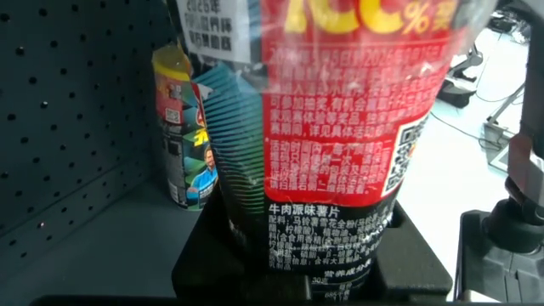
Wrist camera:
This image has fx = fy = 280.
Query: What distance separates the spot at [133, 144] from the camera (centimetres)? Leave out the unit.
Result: 35.0
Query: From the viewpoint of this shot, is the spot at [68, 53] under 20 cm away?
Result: nope
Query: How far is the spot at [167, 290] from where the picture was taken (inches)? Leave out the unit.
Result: 11.8
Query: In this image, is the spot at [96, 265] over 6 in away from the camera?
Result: yep
